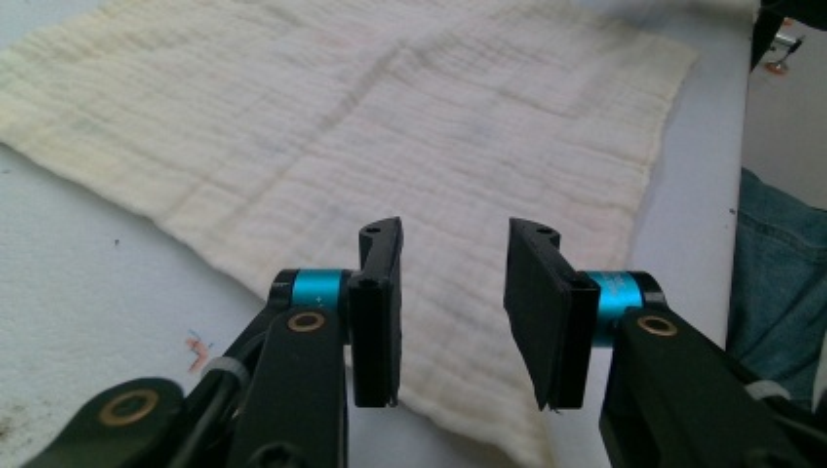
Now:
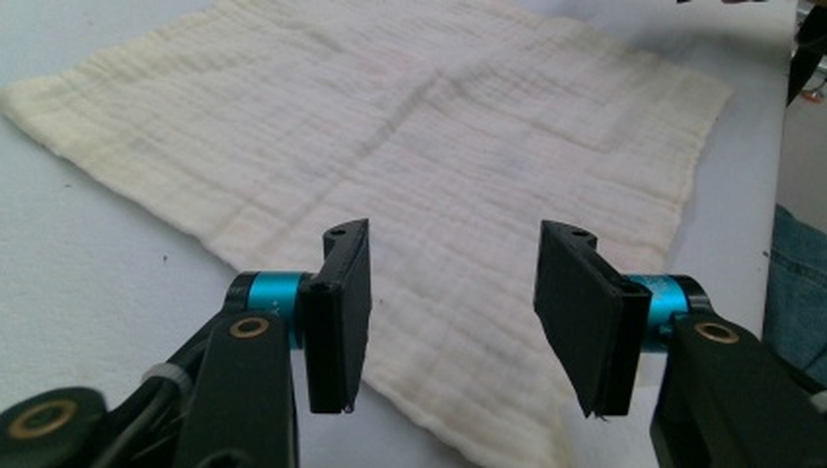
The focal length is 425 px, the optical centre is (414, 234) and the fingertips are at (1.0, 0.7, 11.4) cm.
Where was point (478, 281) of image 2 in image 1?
[447, 249]
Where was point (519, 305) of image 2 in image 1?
[489, 271]
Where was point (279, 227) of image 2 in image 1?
[238, 204]
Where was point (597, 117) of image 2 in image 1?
[565, 84]
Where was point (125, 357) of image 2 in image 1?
[75, 346]
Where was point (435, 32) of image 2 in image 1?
[398, 3]
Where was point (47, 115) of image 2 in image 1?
out of view
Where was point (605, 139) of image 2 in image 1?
[573, 105]
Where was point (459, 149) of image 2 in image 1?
[425, 119]
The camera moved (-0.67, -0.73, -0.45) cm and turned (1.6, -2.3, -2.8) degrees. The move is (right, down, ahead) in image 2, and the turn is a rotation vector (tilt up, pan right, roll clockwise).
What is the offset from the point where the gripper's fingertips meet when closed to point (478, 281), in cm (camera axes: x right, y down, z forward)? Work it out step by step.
Match in image 1: (447, 249)
Lens distortion: small
With the camera's turn undone = (447, 249) rotated by (-1.6, 2.3, 2.8) degrees = (463, 263)
Disparity in y = 263 − 281 = -18 px
Pixels from centre = 263 − 234 = 29 px
Depth = (focal length × move down − pixels from centre × move ahead) ÷ disparity = (425 × (-0.73) − 29 × (-0.45)) ÷ (-18) = (-310.25 − (-13.05)) ÷ (-18) = -297.2 ÷ (-18) = 16.5 cm
Right of the camera = (x − centre x) × depth ÷ focal length = (478 − 414) × 16.5 ÷ 425 = 2.5 cm
Down from the camera = (y − centre y) × depth ÷ focal length = (281 − 234) × 16.5 ÷ 425 = 1.8 cm
From the fingertips = (right, down, depth) − fingertips = (2.5, 1.8, 16.5) − (1.0, 0.7, 11.4) = (1.5, 1.1, 5.1) cm
Between the fingers? no
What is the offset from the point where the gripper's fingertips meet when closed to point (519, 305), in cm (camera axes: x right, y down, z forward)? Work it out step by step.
Match in image 1: (489, 271)
Lens distortion: small
With the camera's turn undone = (489, 271) rotated by (-1.6, 2.3, 2.8) degrees = (505, 287)
Disparity in y = 287 − 305 = -18 px
Pixels from centre = 287 − 234 = 53 px
Depth = (focal length × move down − pixels from centre × move ahead) ÷ disparity = (425 × (-0.73) − 53 × (-0.45)) ÷ (-18) = (-310.25 − (-23.85)) ÷ (-18) = -286.4 ÷ (-18) = 15.9 cm
Right of the camera = (x − centre x) × depth ÷ focal length = (519 − 414) × 15.9 ÷ 425 = 3.9 cm
Down from the camera = (y − centre y) × depth ÷ focal length = (305 − 234) × 15.9 ÷ 425 = 2.7 cm
From the fingertips = (right, down, depth) − fingertips = (3.9, 2.7, 15.9) − (1.0, 0.7, 11.4) = (2.9, 2.0, 4.5) cm
Between the fingers? no
